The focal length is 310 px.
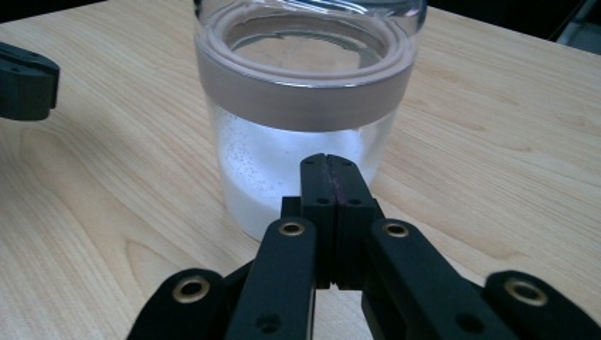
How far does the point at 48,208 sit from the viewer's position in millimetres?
161

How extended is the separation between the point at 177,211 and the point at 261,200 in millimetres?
65

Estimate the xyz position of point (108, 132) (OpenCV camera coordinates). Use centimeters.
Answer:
(-12.8, -2.5, 20.4)

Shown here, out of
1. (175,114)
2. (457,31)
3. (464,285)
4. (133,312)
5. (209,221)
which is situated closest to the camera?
(464,285)

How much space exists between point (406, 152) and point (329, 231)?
0.147 m

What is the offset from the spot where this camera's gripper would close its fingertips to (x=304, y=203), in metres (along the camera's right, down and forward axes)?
(-0.008, 0.002, -0.034)

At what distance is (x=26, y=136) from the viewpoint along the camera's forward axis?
19.8cm

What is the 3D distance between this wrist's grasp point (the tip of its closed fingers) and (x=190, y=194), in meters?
0.092

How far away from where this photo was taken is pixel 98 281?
13.6cm

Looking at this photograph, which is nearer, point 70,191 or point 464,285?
point 464,285

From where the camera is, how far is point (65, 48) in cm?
28.1

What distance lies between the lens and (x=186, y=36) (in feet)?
1.026

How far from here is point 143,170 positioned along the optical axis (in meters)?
0.183

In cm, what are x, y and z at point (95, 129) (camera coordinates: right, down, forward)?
(-13.7, -2.7, 20.6)

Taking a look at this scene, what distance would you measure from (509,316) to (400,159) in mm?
156

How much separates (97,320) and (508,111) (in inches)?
11.91

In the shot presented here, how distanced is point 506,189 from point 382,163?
7.7cm

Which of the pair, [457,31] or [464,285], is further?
[457,31]

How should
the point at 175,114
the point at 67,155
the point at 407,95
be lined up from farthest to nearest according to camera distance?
the point at 407,95 > the point at 175,114 > the point at 67,155

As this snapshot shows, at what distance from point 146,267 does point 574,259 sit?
0.212 meters

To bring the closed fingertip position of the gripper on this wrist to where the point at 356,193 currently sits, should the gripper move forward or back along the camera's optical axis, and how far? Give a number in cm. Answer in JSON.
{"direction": "back", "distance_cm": 3.1}

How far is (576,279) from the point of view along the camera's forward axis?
14.9 cm

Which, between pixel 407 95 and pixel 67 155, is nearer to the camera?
pixel 67 155

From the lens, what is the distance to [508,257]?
0.512 ft

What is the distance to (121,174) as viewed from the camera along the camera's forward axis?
0.590ft

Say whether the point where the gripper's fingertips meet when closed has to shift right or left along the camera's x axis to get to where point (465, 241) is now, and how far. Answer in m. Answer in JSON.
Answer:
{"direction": "right", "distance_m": 0.078}

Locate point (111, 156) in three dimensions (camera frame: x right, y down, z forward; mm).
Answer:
(-117, -8, 190)
